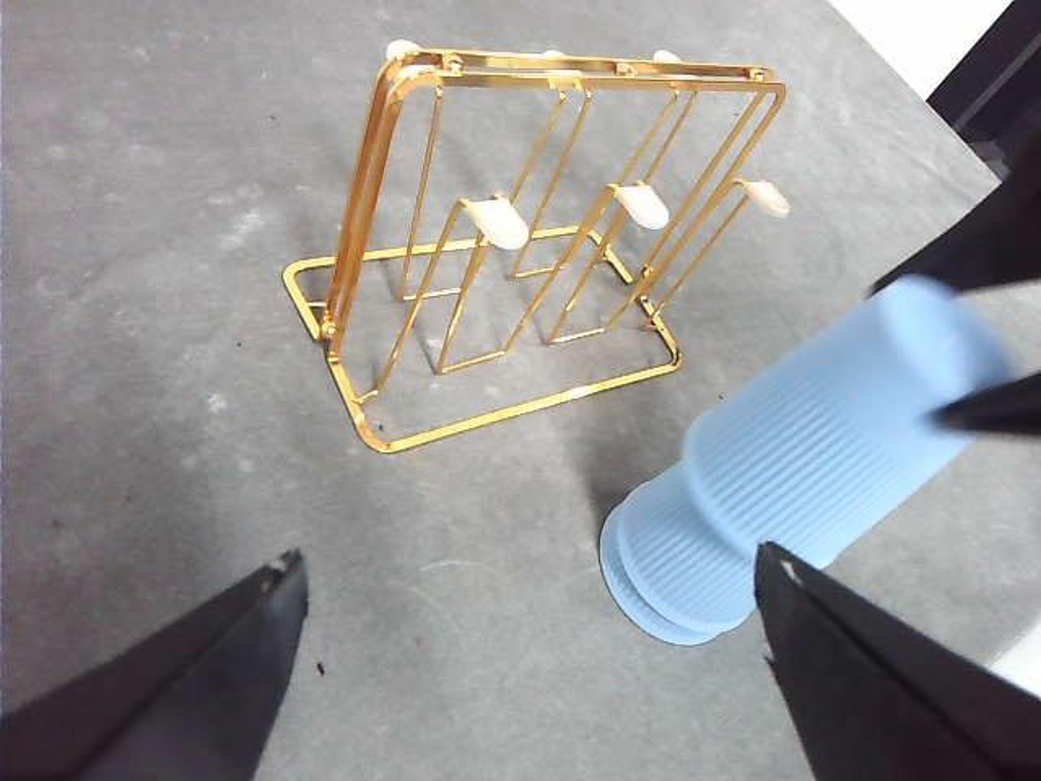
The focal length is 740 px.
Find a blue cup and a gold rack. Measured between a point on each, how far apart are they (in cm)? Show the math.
Blue cup: pixel (801, 462), depth ≈ 26.7 cm
Gold rack: pixel (413, 65), depth ≈ 28.3 cm
Offset in the image plane ≈ 20.6 cm
Depth offset = 28.3 − 26.7 = 1.6 cm
Distance = √(offset in the image plane² + depth offset²) = √(20.6² + 1.6²) = 20.7 cm
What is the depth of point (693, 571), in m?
0.328
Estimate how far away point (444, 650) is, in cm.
33.6
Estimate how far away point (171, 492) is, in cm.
32.9
